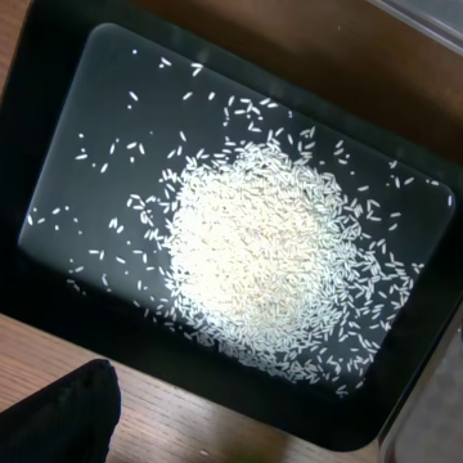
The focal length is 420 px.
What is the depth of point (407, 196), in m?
0.262
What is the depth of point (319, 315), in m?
0.278
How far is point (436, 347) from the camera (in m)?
0.279
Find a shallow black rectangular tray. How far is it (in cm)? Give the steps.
Pixel: (4, 281)
Opposite edges: (153, 375), (279, 80)
Apparent span = sqrt((279 - 153)**2 + (375 - 80)**2) = 321 px
True span ~ 19.1 cm
Depth = focal length * true span / apparent span = 420 * 19.1 / 321 = 25.0 cm
